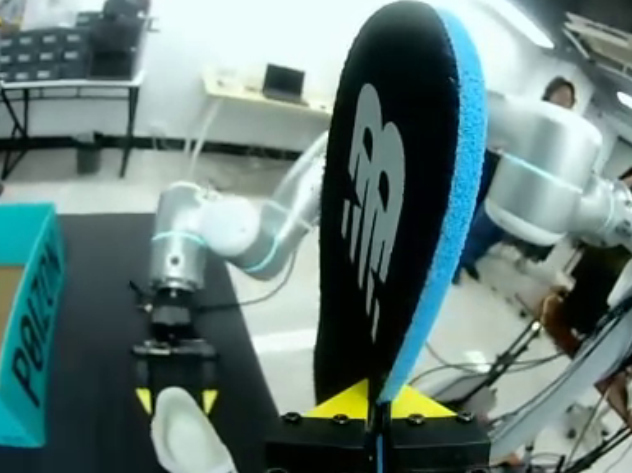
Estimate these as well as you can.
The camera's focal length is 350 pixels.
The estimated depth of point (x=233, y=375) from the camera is 55.6cm.
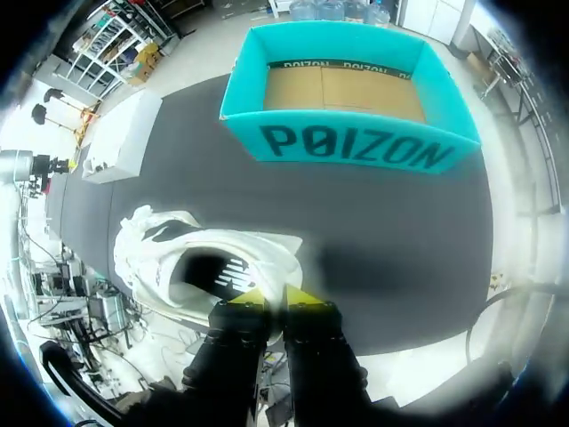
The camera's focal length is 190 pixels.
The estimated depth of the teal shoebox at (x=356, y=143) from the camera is 25.2cm.
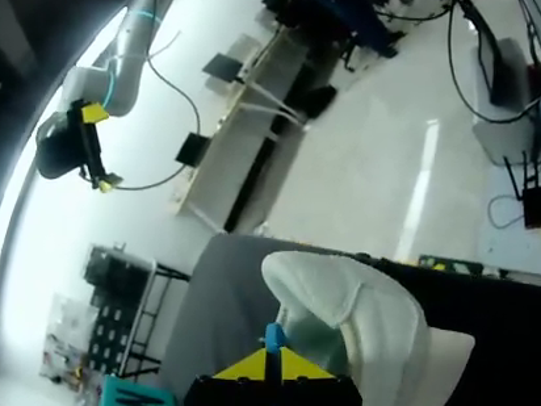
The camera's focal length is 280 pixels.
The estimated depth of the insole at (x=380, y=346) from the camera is 9.5cm.
